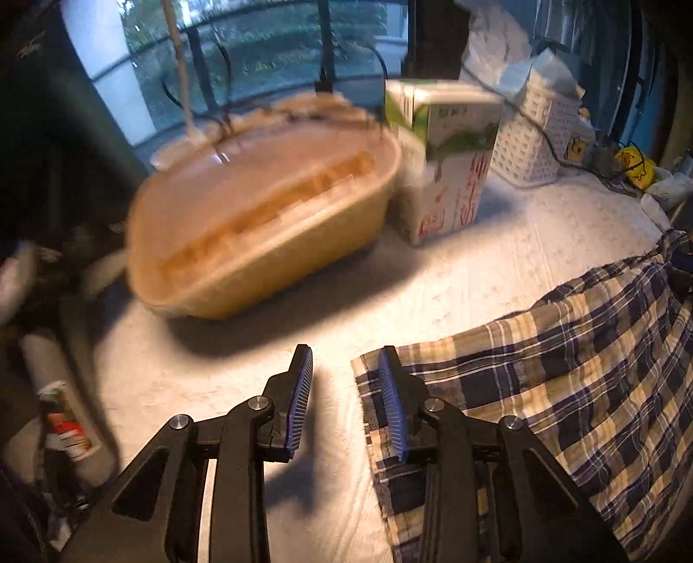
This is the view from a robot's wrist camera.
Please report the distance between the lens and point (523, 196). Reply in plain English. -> Point (523, 196) has a depth from the camera of 21.0 cm.
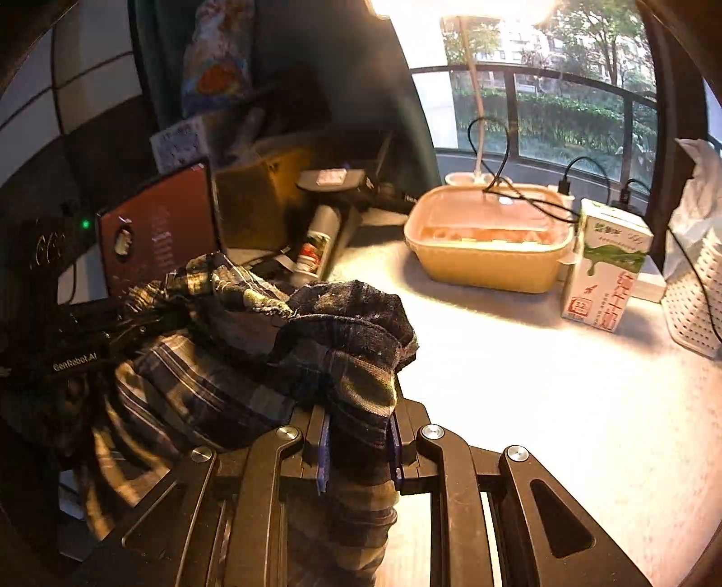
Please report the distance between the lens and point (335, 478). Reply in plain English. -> Point (335, 478) has a depth from the camera of 9.0 cm.
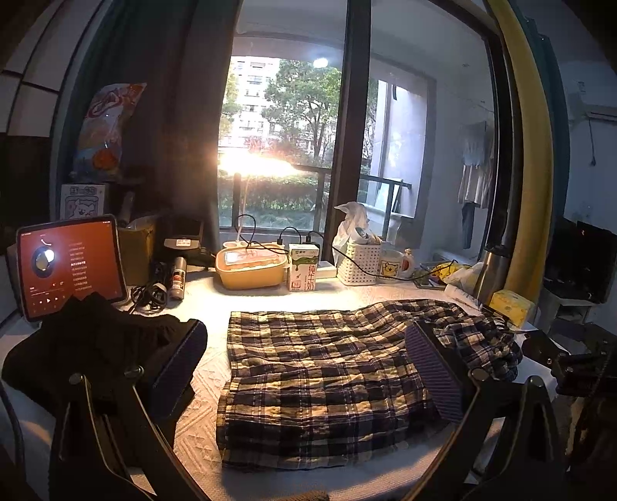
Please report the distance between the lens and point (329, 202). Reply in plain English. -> Point (329, 202) has a depth from the camera of 72.4 cm.
